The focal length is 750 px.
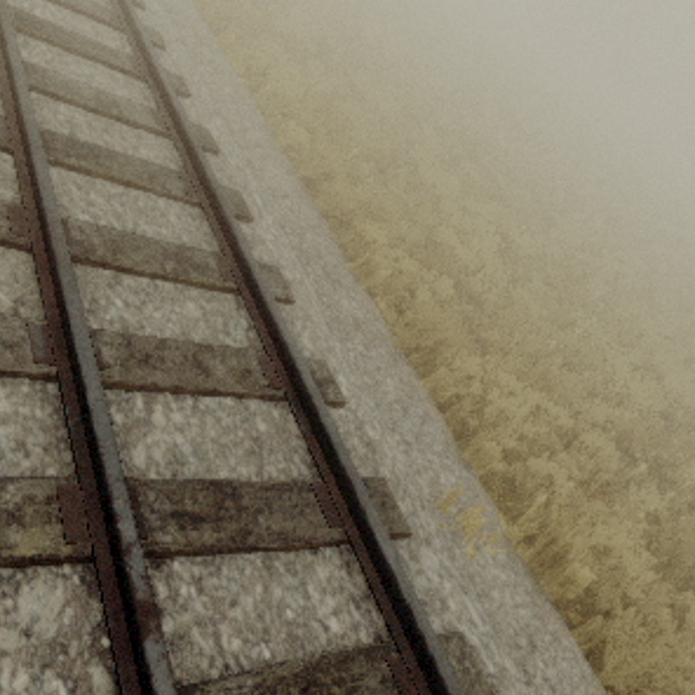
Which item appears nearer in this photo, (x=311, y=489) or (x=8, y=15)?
(x=311, y=489)

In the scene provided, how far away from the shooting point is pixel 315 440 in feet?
16.4

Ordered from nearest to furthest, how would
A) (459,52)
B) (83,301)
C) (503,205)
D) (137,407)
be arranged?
(137,407) < (83,301) < (503,205) < (459,52)

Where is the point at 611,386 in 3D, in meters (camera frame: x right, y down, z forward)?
(3.66, 0.49, 10.25)

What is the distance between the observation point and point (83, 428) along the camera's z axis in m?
3.98

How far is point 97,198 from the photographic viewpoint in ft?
18.6

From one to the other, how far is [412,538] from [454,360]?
338 cm

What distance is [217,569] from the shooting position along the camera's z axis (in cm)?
396

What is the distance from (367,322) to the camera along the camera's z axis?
23.3 ft

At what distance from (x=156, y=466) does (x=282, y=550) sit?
83cm

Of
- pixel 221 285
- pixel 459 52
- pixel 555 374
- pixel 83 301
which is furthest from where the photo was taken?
pixel 459 52

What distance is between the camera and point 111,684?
328 cm

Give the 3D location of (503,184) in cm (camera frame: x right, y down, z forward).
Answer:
(328, -345, 1520)

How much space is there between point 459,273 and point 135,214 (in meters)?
5.38

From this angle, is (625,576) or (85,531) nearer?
(85,531)

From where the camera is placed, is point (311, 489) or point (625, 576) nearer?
point (311, 489)

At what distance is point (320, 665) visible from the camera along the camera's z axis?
3.85m

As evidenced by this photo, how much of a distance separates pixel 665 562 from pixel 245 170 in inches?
235

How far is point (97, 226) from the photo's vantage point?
5.33 m

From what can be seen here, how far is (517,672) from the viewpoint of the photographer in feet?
16.1

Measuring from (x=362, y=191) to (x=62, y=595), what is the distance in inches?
292

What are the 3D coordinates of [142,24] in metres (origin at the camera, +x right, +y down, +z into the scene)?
(-2.27, -3.62, 8.16)
